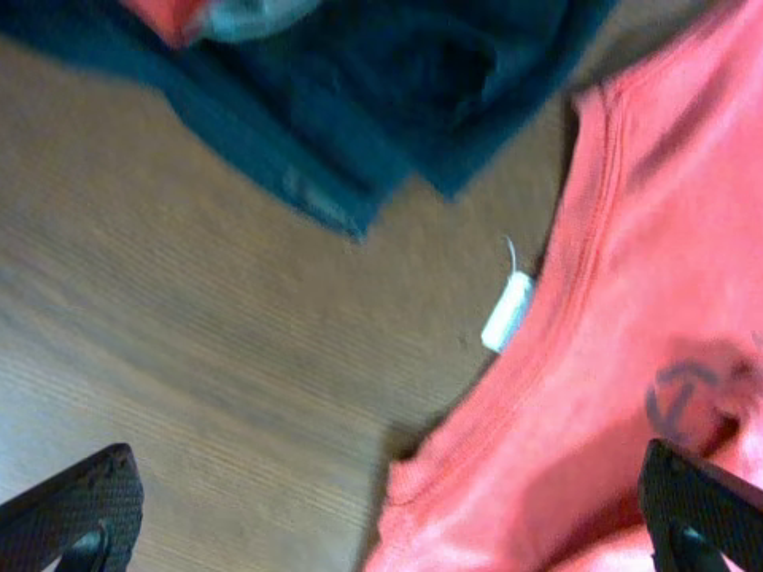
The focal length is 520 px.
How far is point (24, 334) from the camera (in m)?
0.196
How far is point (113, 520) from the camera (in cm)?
8.7
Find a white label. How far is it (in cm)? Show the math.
Pixel: (507, 316)
Edges: (491, 348), (527, 277)
Apparent size = sqrt((527 - 491)^2 + (348 - 277)^2) = 80 px
Actual size ≈ 3.4 cm
Distance = focal length * actual size / apparent size = 520 * 3.4 / 80 = 22.1 cm
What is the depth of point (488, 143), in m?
0.169
